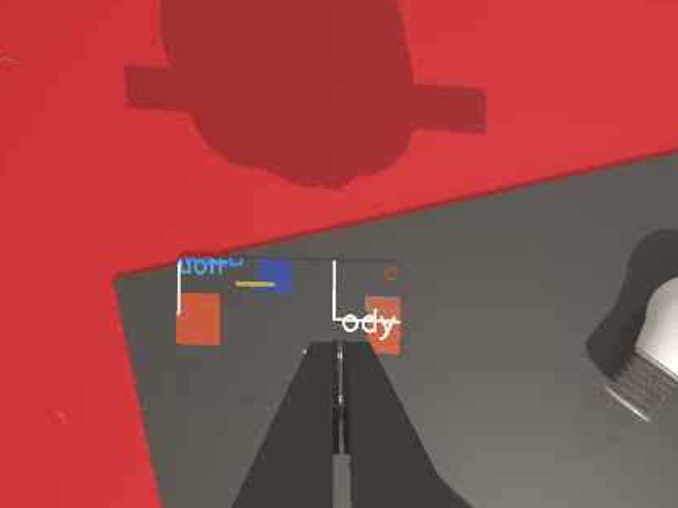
| estimated 3D distance, the surface at x=310, y=275 to the card at pixel x=276, y=319 | 2 cm |
| distance from the surface at x=364, y=137 to the surface at x=571, y=48 | 8 cm |
| viewer distance to the surface at x=57, y=404 | 24 cm |
